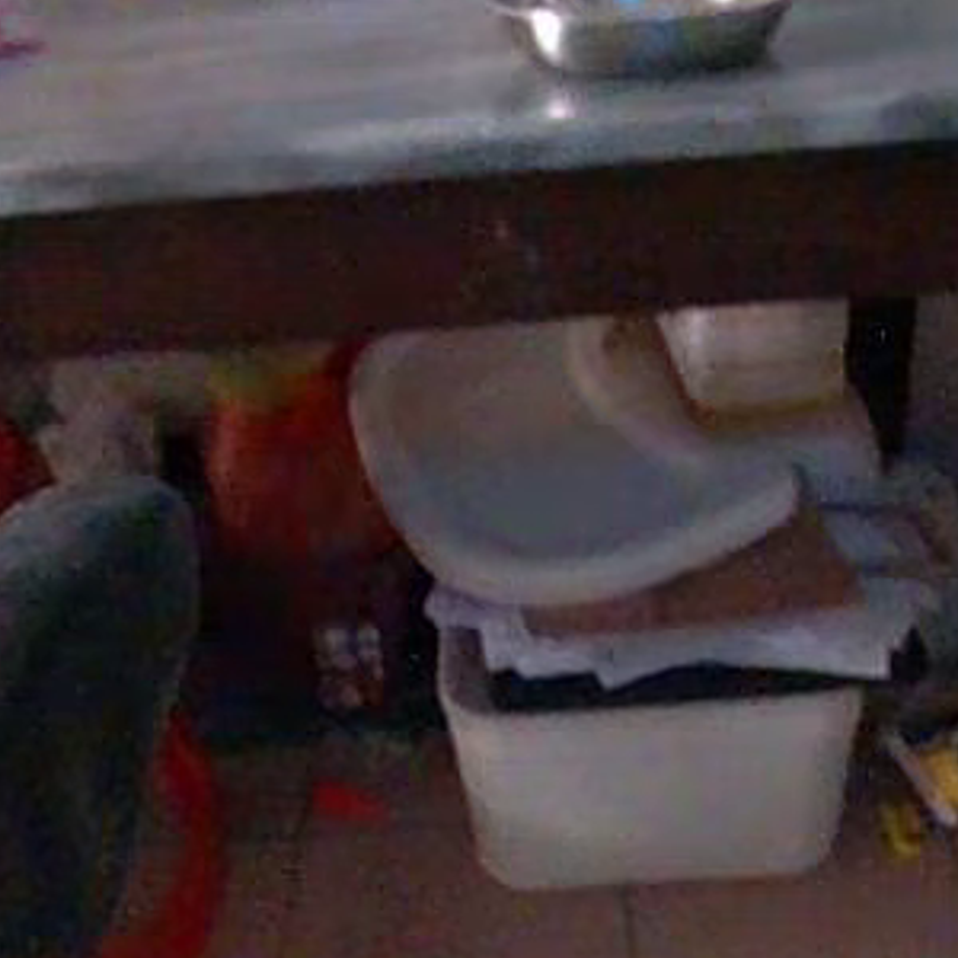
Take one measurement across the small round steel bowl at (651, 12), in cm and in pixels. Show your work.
Physical size ~ 11.4 cm
Opposite edges: (496, 12), (783, 12)
Size in the image = 783 - 496 = 287 px
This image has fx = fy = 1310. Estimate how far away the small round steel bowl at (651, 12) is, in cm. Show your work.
Distance = focal length * physical size / size in the image = 1310 * 11.4 / 287 = 52.0 cm
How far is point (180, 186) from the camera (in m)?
0.47
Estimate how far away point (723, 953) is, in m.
0.95
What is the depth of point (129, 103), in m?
0.53
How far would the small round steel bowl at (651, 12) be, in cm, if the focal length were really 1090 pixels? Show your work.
Distance = focal length * physical size / size in the image = 1090 * 11.4 / 287 = 43.3 cm
